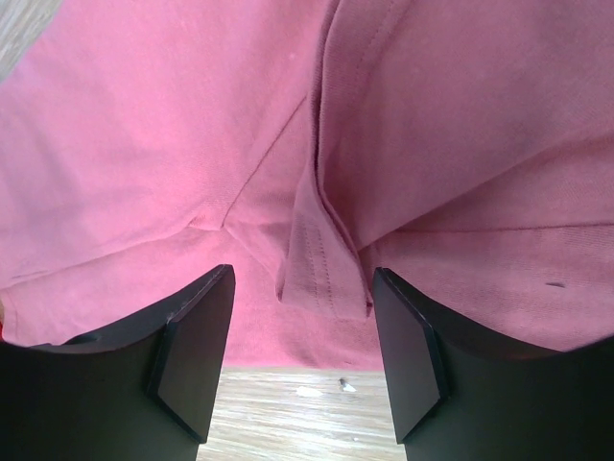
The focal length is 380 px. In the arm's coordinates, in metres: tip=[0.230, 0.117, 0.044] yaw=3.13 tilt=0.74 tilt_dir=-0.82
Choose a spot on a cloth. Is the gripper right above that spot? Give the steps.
Cloth: pixel (308, 144)
Going straight down, the gripper lands at: (312, 267)
Gap right in the picture: about -0.003 m
Gap up in the picture: about 0.050 m
Picture right, in the arm's axes = (cos(yaw), sin(yaw)) = (cos(3.13), sin(3.13)) = (-1.000, 0.012)
Picture up, in the arm's axes = (-sin(yaw), cos(yaw)) = (-0.012, -1.000)
Move = gap right * picture right + gap up * picture up = -0.003 * (-1.000, 0.012) + 0.050 * (-0.012, -1.000) = (0.002, -0.050) m
Goal = tip + move = (0.230, 0.117) + (0.002, -0.050) = (0.232, 0.067) m
Distance to move = sqrt(0.002^2 + (-0.050)^2) = 0.050 m
Lined up (within 0.02 m)? 0.050 >= 0.02, so no
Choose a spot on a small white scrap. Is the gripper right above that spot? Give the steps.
Small white scrap: pixel (303, 391)
Going straight down, the gripper lands at: (312, 267)
Gap right in the picture: about -0.022 m
Gap up in the picture: about -0.098 m
Picture right, in the arm's axes = (cos(yaw), sin(yaw)) = (cos(3.13), sin(3.13)) = (-1.000, 0.012)
Picture up, in the arm's axes = (-sin(yaw), cos(yaw)) = (-0.012, -1.000)
Move = gap right * picture right + gap up * picture up = -0.022 * (-1.000, 0.012) + (-0.098) * (-0.012, -1.000) = (0.023, 0.098) m
Goal = tip + move = (0.230, 0.117) + (0.023, 0.098) = (0.253, 0.215) m
Distance to move = sqrt(0.023^2 + 0.098^2) = 0.101 m
Lined up (within 0.02 m)? 0.101 >= 0.02, so no
